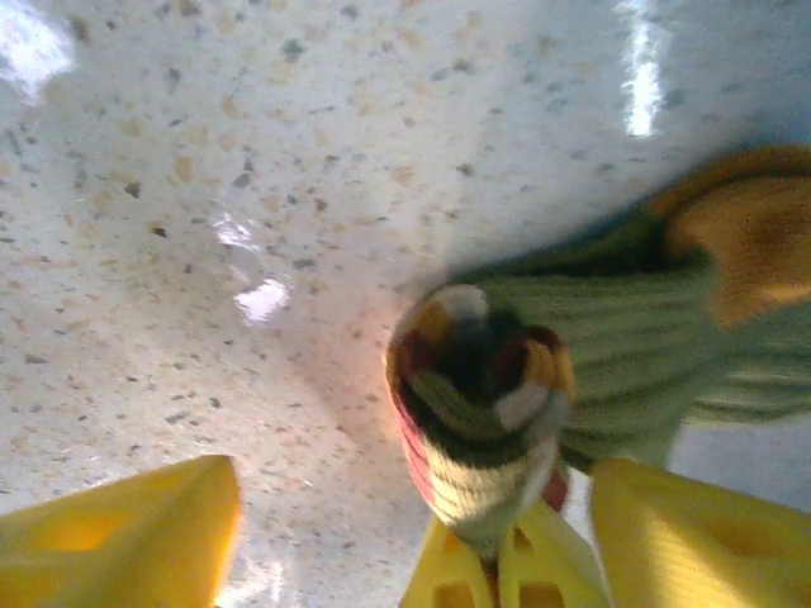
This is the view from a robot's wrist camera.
In this image, is the small roll at pixel (482, 405) less than 0.05 metres from the tips of the fingers?
yep

